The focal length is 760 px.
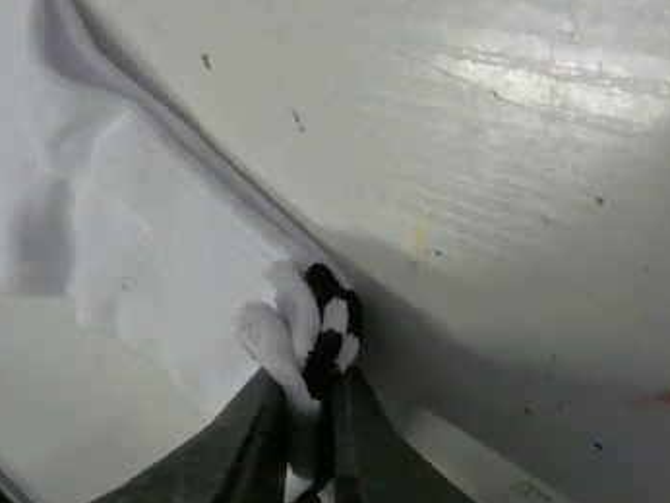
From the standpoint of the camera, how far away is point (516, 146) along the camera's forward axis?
0.359 feet

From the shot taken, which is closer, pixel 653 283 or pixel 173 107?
pixel 653 283

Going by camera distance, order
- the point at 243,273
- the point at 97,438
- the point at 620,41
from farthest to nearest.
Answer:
the point at 97,438 > the point at 243,273 > the point at 620,41

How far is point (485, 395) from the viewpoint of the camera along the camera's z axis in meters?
0.13

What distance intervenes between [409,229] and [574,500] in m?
0.06

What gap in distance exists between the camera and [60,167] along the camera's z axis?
0.638 feet

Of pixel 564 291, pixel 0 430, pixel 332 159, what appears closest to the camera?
pixel 564 291

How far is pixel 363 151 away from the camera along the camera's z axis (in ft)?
0.43

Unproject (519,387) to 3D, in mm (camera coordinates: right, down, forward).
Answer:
(31, 23, 128)

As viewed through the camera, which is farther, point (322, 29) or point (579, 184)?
point (322, 29)

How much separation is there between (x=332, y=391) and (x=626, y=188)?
61 millimetres

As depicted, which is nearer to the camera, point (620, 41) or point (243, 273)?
point (620, 41)

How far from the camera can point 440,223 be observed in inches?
4.93

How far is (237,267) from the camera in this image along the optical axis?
163mm

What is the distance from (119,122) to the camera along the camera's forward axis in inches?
6.79

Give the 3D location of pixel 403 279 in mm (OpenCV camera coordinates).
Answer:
(12, 5, 137)

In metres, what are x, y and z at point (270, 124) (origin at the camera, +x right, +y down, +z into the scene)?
(-0.012, -0.024, 0.145)

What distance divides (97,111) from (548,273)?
112mm

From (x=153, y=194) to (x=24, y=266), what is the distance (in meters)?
0.07

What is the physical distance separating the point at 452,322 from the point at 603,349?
0.092 ft

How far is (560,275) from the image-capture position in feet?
0.37

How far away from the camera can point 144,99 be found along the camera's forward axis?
16.9cm

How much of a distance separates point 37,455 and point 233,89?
0.29m
